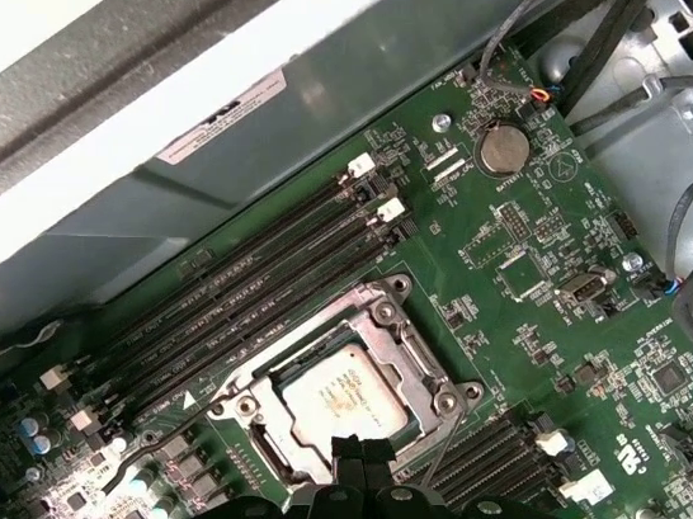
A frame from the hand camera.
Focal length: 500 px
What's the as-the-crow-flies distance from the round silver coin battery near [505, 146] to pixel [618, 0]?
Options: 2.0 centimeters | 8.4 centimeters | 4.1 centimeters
8.4 centimeters
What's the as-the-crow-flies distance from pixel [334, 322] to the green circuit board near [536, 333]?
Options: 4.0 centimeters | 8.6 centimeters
8.6 centimeters
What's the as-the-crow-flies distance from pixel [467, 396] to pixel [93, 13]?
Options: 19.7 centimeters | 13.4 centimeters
19.7 centimeters
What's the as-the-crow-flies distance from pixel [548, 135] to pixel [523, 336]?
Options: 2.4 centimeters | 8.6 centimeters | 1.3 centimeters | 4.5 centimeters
8.6 centimeters
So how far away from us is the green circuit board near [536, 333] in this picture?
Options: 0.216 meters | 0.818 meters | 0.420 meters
0.216 meters
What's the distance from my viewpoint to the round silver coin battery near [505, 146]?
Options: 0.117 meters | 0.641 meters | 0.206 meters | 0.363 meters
0.206 meters
